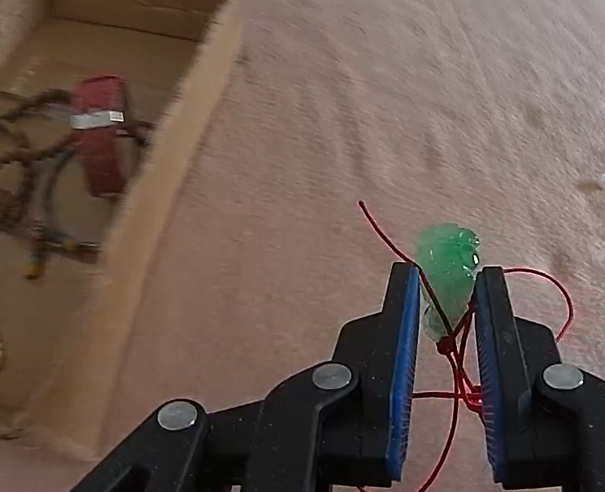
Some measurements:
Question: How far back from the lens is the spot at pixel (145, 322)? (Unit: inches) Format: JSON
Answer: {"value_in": 8.4}

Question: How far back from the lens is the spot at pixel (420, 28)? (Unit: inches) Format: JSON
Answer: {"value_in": 12.7}

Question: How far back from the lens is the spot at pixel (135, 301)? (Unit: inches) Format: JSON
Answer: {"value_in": 8.4}

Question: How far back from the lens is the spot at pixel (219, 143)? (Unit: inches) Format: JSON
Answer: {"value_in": 10.4}

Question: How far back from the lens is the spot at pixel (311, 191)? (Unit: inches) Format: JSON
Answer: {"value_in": 9.9}

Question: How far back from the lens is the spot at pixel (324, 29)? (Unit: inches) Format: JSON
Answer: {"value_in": 12.5}

